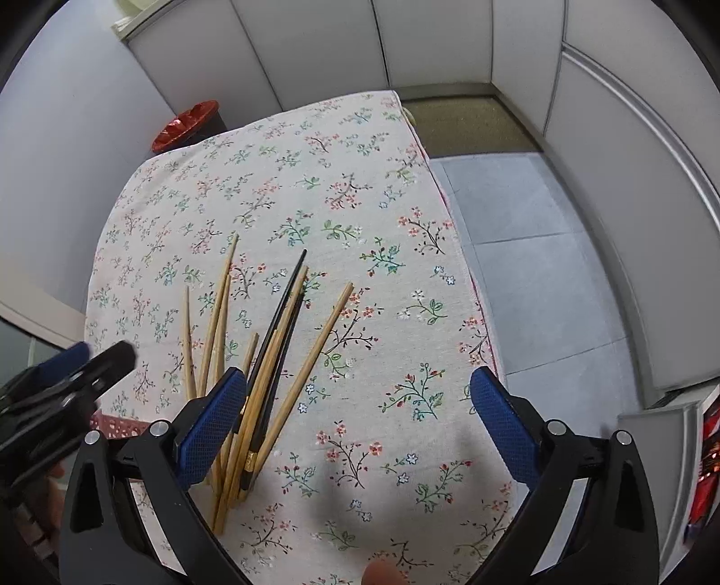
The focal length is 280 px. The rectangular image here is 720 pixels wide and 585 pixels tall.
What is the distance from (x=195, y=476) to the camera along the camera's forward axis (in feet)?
0.20

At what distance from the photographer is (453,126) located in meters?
0.77

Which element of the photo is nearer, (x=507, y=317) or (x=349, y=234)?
(x=349, y=234)

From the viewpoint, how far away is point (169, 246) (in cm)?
34.2

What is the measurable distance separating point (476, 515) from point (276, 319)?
251 mm

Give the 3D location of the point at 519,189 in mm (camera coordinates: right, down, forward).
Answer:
(434, -284, 624)

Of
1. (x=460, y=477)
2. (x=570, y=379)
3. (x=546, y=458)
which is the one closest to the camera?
(x=546, y=458)

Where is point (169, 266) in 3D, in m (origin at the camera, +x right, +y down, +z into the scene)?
(-0.271, -0.039, 0.327)

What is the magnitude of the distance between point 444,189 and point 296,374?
24.41 inches

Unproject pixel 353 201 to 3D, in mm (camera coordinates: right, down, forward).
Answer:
(-8, -102, 297)

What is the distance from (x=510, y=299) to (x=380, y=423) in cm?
45.1

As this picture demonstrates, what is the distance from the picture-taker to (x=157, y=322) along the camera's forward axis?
0.29m

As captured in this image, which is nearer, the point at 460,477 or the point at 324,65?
the point at 460,477

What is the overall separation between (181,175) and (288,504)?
21.34 inches

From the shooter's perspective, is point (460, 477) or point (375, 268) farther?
point (375, 268)

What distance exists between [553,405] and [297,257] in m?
0.54

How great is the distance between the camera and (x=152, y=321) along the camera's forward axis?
0.30 m

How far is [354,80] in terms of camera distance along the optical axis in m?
0.76

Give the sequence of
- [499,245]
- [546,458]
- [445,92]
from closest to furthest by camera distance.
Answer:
[546,458]
[499,245]
[445,92]

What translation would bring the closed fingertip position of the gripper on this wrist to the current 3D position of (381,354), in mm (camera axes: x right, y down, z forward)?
(17, 13, 96)

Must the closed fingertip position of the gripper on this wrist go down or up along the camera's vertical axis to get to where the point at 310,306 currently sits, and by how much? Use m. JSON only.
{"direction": "up", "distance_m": 0.025}

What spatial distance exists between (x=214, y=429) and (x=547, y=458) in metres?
0.10

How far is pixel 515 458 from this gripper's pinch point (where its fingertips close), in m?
0.08

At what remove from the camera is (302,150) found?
35.1 cm

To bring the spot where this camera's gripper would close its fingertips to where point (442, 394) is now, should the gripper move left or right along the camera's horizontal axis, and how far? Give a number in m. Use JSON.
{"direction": "right", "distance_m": 0.063}

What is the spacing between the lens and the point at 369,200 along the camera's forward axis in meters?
0.29

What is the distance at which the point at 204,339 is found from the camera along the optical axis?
0.27 m
